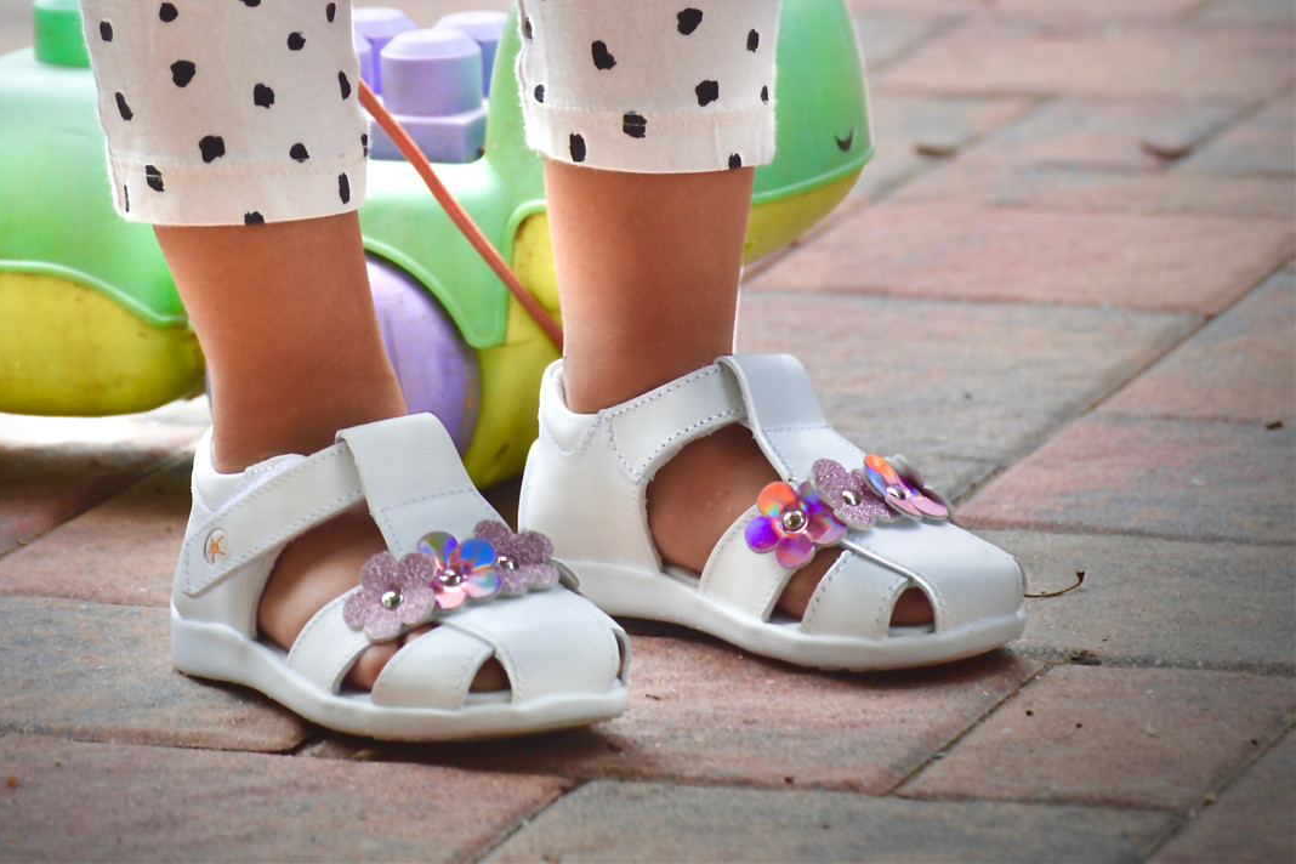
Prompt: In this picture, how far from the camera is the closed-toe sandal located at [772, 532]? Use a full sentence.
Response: In camera coordinates, the closed-toe sandal located at [772, 532] has a depth of 97.1 centimeters.

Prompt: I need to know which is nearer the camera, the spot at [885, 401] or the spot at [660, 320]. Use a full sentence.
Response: Measured from the camera, the closer of the spot at [885, 401] and the spot at [660, 320] is the spot at [660, 320].

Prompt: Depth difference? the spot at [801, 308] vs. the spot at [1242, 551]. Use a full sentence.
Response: Behind the spot at [1242, 551], at a greater camera distance, sits the spot at [801, 308], by 26.7 centimeters.

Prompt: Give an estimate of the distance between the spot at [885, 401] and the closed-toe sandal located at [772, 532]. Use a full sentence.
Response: The direct distance between the spot at [885, 401] and the closed-toe sandal located at [772, 532] works out to 21.8 centimeters.

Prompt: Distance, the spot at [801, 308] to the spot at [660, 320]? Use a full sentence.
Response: A string stretched from the spot at [801, 308] to the spot at [660, 320] would measure 30.6 centimeters.

